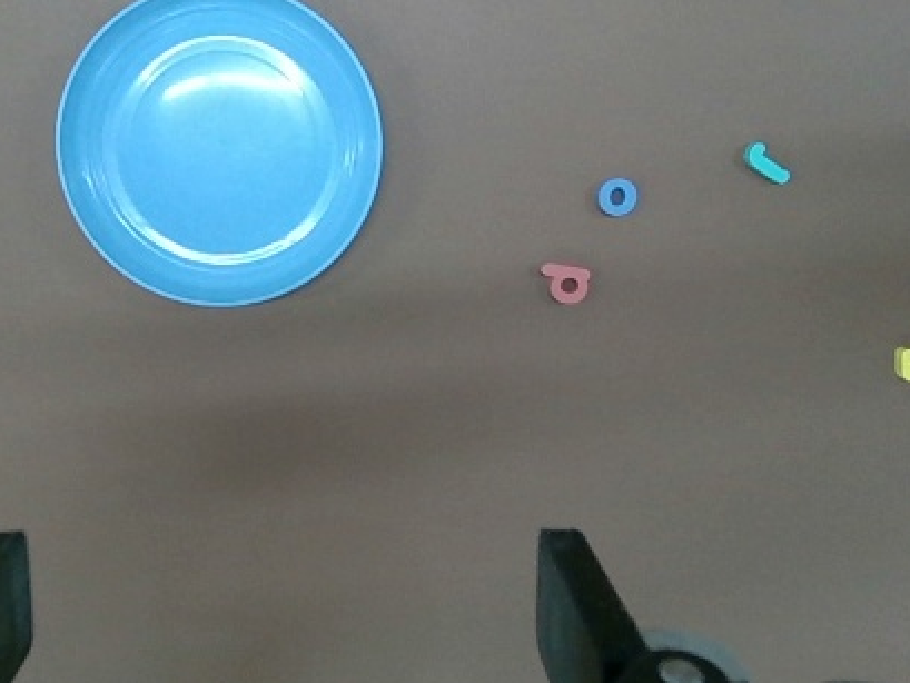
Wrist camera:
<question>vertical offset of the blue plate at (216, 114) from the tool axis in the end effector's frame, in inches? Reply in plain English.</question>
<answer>Roughly 3.8 inches up.</answer>
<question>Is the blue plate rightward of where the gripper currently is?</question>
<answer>No.</answer>
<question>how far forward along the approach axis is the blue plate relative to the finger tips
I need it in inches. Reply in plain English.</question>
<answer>Approx. 15.2 inches.</answer>
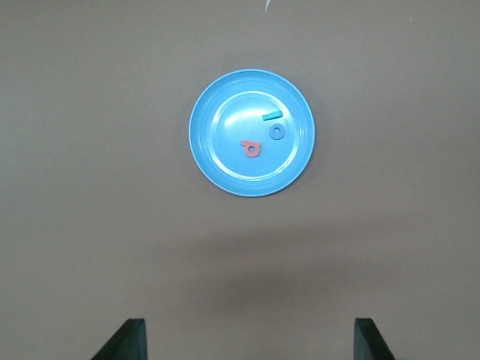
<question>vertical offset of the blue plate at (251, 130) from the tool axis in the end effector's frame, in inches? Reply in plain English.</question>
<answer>Roughly 5.0 inches up.</answer>
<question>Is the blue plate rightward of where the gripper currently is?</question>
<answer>No.</answer>
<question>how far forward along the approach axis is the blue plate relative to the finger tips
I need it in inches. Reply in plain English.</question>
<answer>Approx. 16.4 inches.</answer>
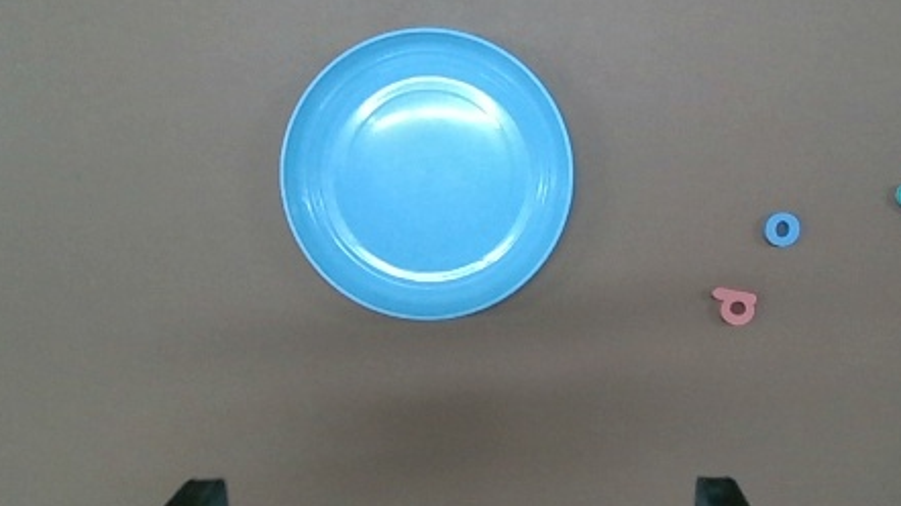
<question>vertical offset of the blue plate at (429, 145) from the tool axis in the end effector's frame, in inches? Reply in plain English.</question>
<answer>Roughly 2.5 inches up.</answer>
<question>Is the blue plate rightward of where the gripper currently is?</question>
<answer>No.</answer>
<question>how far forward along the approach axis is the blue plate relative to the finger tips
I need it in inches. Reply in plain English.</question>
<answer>Approx. 15.5 inches.</answer>
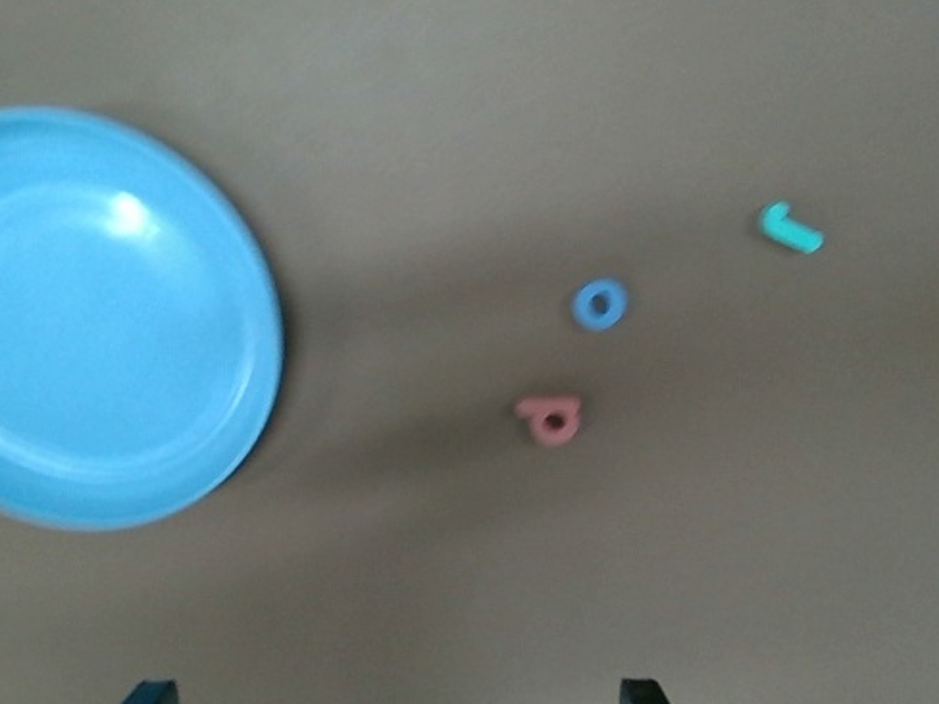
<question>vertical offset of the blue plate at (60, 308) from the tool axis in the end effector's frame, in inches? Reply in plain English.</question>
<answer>Roughly 3.8 inches up.</answer>
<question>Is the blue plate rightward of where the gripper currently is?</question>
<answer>No.</answer>
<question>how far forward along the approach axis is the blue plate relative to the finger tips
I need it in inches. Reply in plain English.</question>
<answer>Approx. 8.0 inches.</answer>
